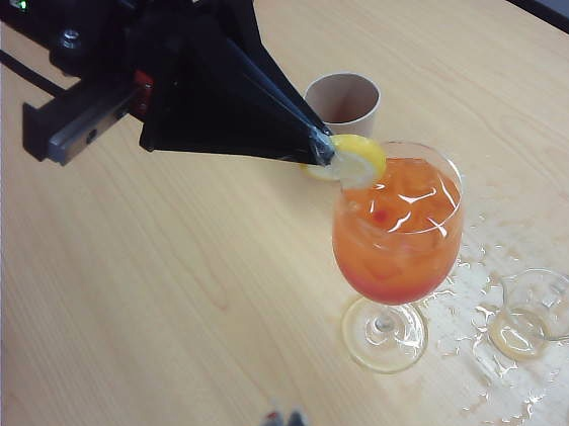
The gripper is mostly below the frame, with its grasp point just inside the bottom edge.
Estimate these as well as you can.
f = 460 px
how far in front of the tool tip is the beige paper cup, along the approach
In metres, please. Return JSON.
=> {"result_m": 0.426}
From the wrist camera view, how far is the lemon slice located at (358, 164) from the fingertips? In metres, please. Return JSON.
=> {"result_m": 0.152}
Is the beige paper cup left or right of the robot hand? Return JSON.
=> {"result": "right"}
